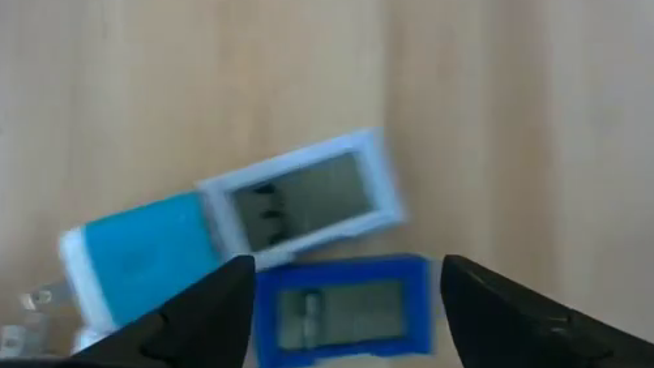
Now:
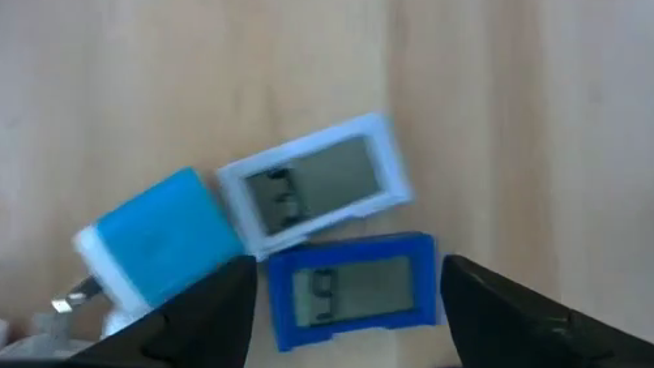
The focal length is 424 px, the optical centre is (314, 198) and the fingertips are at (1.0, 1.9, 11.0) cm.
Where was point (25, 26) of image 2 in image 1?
[17, 33]
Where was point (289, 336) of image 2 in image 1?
[271, 360]
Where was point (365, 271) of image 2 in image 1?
[354, 294]
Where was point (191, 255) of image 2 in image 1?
[167, 272]
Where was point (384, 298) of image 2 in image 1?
[373, 323]
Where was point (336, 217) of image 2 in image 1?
[324, 235]
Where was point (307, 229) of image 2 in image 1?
[294, 247]
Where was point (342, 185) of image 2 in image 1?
[331, 203]
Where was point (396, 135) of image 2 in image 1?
[389, 151]
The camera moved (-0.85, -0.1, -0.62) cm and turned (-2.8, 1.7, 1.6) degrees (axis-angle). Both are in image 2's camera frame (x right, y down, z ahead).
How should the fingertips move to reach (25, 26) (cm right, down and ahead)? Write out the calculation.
In image 1: (17, 33)
Lens distortion: small
Corrected for the turn = (17, 33) rotated by (2.8, -1.7, -1.6) degrees = (-14, 14)
Shift in x = -14 − 25 = -39 px
Pixels from centre = -14 − 314 = -328 px
Depth = (focal length × move right − pixels from centre × move ahead) ÷ shift = (424 × (-0.85) − (-328) × (-0.62)) ÷ (-39) = (-360.4 − 203.36) ÷ (-39) = -563.76 ÷ (-39) = 14.5 cm
Right of the camera ≈ -10.1 cm
Down from the camera ≈ -5.9 cm
Offset = (right, down, depth) − fingertips = (-10.1, -5.9, 14.5) − (1.0, 1.9, 11.0) = (-11.1, -7.8, 3.5) cm
Is that point where the fingertips would close? no
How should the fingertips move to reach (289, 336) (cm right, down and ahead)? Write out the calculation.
In image 1: (271, 360)
Lens distortion: small
Corrected for the turn = (271, 360) rotated by (2.8, -1.7, -1.6) degrees = (263, 338)
Shift in x = 263 − 289 = -26 px
Pixels from centre = 263 − 314 = -51 px
Depth = (focal length × move right − pixels from centre × move ahead) ÷ shift = (424 × (-0.85) − (-51) × (-0.62)) ÷ (-26) = (-360.4 − 31.62) ÷ (-26) = -392.02 ÷ (-26) = 15.1 cm
Right of the camera = (x − centre x) × depth ÷ focal length = (289 − 314) × 15.1 ÷ 424 = -0.9 cm
Down from the camera = (y − centre y) × depth ÷ focal length = (336 − 198) × 15.1 ÷ 424 = 4.9 cm
Offset = (right, down, depth) − fingertips = (-0.9, 4.9, 15.1) − (1.0, 1.9, 11.0) = (-1.9, 3.0, 4.1) cm
Is that point where the fingertips would close? no
